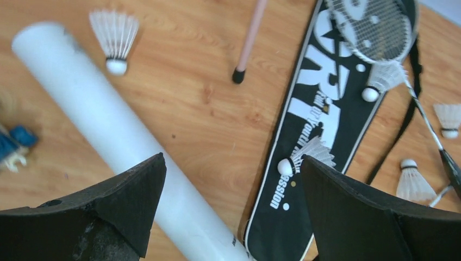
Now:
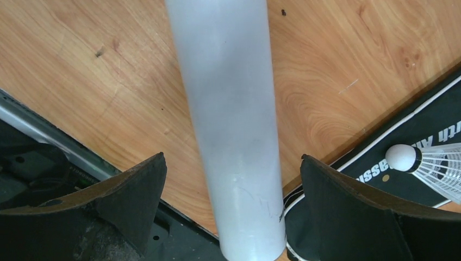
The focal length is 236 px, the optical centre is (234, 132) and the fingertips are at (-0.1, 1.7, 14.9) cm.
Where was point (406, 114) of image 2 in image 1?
[273, 141]
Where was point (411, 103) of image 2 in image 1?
[273, 135]
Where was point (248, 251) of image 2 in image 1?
out of view
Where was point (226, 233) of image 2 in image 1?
out of view
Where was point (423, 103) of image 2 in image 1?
[277, 130]
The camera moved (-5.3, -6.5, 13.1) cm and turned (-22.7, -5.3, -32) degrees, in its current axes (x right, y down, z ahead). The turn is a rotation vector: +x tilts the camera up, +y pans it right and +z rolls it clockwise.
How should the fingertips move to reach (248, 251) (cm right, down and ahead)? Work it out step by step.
In image 1: out of view, so can't triangulate
Depth ~ 19.6 cm
Right of the camera = (x - centre x) * depth / focal length = (248 - 234) * 19.6 / 236 = 1.2 cm
Down from the camera = (y - centre y) * depth / focal length = (251 - 132) * 19.6 / 236 = 9.9 cm
From the fingertips = (right, down, depth) - fingertips = (1.2, 9.9, 19.6) - (-0.1, 1.7, 14.9) = (1.3, 8.2, 4.7) cm
Between the fingers? no
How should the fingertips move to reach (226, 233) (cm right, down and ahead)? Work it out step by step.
In image 1: out of view, so can't triangulate
Depth ~ 19.6 cm
Right of the camera = (x - centre x) * depth / focal length = (226 - 234) * 19.6 / 236 = -0.7 cm
Down from the camera = (y - centre y) * depth / focal length = (233 - 132) * 19.6 / 236 = 8.4 cm
From the fingertips = (right, down, depth) - fingertips = (-0.7, 8.4, 19.6) - (-0.1, 1.7, 14.9) = (-0.6, 6.7, 4.7) cm
Between the fingers? no
